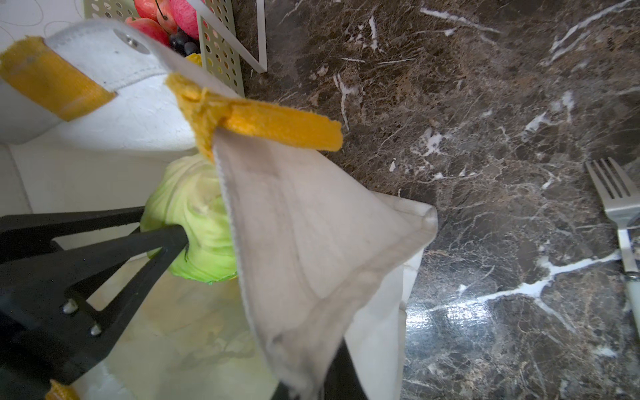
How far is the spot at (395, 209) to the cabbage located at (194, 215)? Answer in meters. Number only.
0.199
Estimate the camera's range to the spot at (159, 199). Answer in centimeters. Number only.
15.6
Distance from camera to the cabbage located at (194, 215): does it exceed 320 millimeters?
no
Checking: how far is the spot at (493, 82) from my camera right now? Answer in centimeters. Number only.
22.9
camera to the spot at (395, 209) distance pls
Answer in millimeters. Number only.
254
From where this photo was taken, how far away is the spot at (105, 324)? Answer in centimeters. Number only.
12.7
